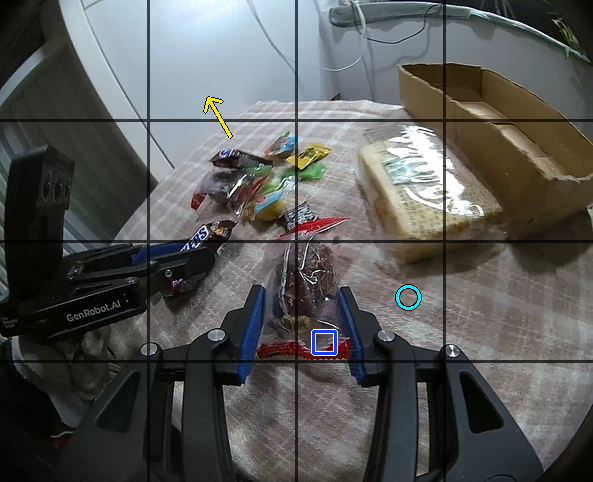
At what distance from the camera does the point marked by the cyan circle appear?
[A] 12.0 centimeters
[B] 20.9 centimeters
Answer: A
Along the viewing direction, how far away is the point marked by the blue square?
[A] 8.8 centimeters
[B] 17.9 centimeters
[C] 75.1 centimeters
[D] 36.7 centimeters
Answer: A
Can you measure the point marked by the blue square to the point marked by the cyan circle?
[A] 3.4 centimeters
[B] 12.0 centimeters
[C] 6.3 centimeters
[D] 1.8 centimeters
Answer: C
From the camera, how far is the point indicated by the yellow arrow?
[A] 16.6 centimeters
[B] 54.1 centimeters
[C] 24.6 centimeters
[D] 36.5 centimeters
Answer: D
